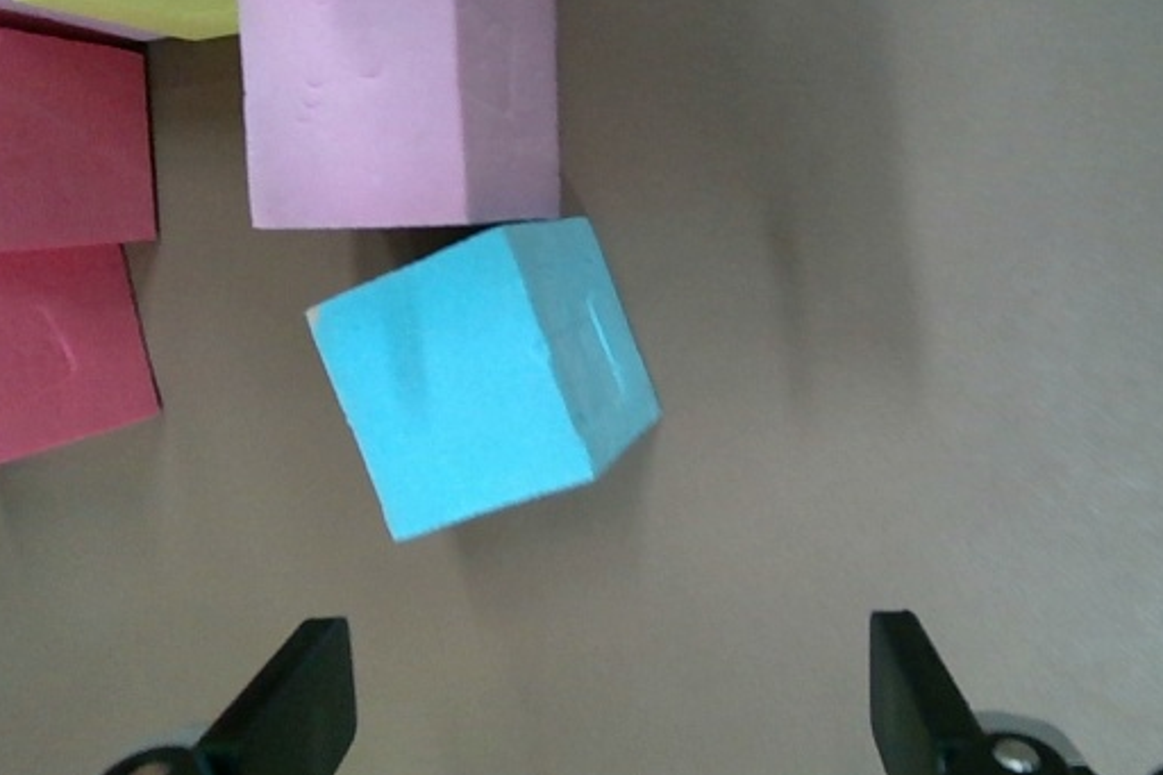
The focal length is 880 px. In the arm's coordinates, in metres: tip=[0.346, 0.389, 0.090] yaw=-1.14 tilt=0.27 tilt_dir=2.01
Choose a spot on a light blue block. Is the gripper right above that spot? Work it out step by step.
Light blue block: pixel (491, 380)
Where the gripper would land: (716, 474)
Error right in the image ≈ -0.038 m
Error up in the image ≈ 0.039 m
Image right, in the arm's axes = (cos(yaw), sin(yaw)) = (cos(-1.14), sin(-1.14)) = (0.418, -0.909)
Image up, in the arm's axes = (-sin(yaw), cos(yaw)) = (0.909, 0.418)
Move = error right × image right + error up × image up = -0.038 × (0.418, -0.909) + 0.039 × (0.909, 0.418) = (0.020, 0.051) m
Goal = tip + move = (0.346, 0.389) + (0.020, 0.051) = (0.366, 0.440) m
Length of the move = √(0.020² + 0.051²) = 0.055 m
Lined up (within 0.02 m)? 0.055 ≥ 0.02, so no
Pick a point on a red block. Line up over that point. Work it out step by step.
Red block: pixel (42, 351)
Where the gripper would land: (716, 474)
Error right in the image ≈ -0.192 m
Error up in the image ≈ 0.038 m
Image right, in the arm's axes = (cos(yaw), sin(yaw)) = (cos(-1.14), sin(-1.14)) = (0.418, -0.909)
Image up, in the arm's axes = (-sin(yaw), cos(yaw)) = (0.909, 0.418)
Move = error right × image right + error up × image up = -0.192 × (0.418, -0.909) + 0.038 × (0.909, 0.418) = (-0.046, 0.190) m
Goal = tip + move = (0.346, 0.389) + (-0.046, 0.190) = (0.300, 0.579) m
Length of the move = √((-0.046)² + 0.190²) = 0.195 m
Lined up before the move (within 0.02 m)? 0.195 ≥ 0.02, so no
